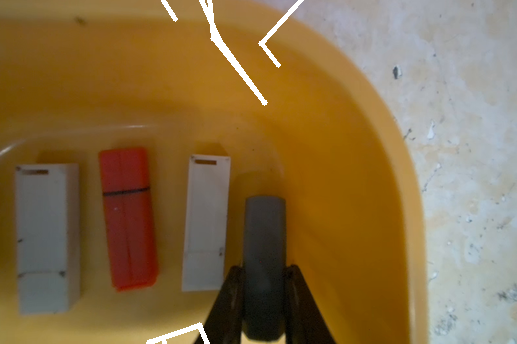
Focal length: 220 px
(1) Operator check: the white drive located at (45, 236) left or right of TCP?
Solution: left
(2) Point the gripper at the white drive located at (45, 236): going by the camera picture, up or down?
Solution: up
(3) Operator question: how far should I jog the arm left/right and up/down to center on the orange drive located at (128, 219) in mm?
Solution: left: 58, up: 24
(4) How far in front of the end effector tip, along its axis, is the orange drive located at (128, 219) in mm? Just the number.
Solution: 7
